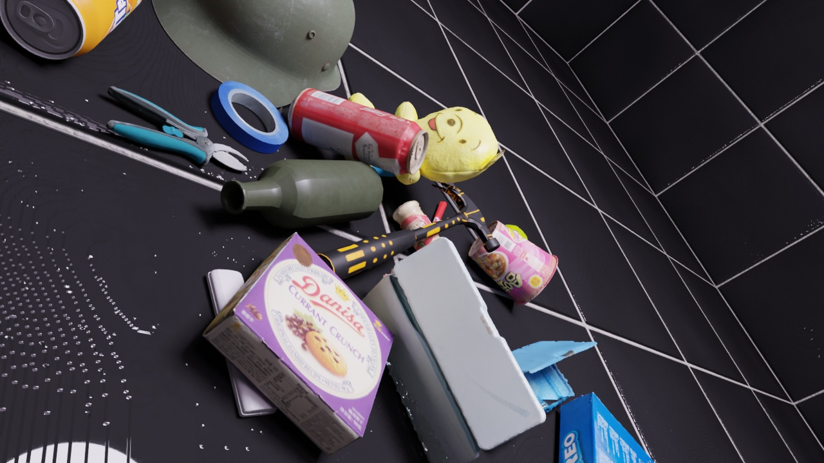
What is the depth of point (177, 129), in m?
0.57
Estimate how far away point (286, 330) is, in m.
0.49
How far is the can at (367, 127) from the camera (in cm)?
72.2
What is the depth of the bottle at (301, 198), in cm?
62.7
